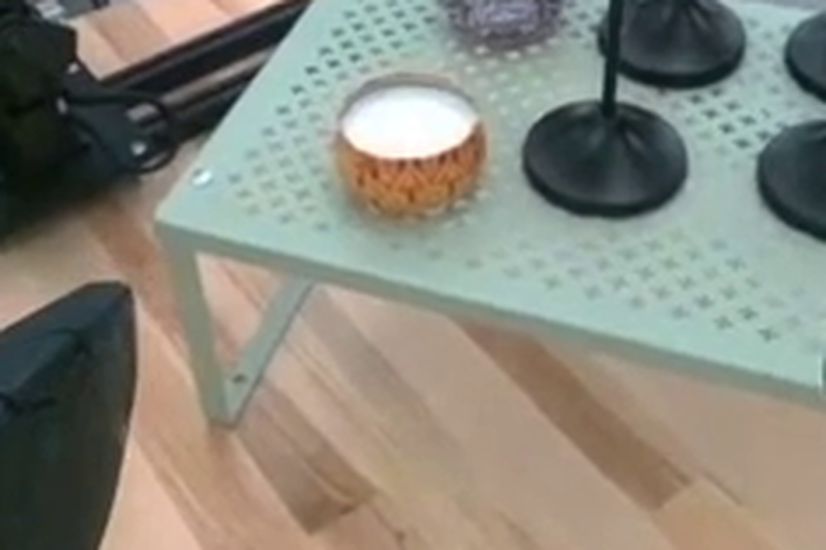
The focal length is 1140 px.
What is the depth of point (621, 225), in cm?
45.9
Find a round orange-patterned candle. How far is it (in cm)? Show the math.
Location: (414, 134)
Edge pixels: (334, 145), (484, 145)
Apparent size = 484 − 334 = 150 px
True size ≈ 6.1 cm
Distance from the camera = focal length × true size / apparent size = 1140 × 6.1 / 150 = 46.4 cm
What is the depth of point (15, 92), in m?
0.670
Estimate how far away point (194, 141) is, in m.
0.748
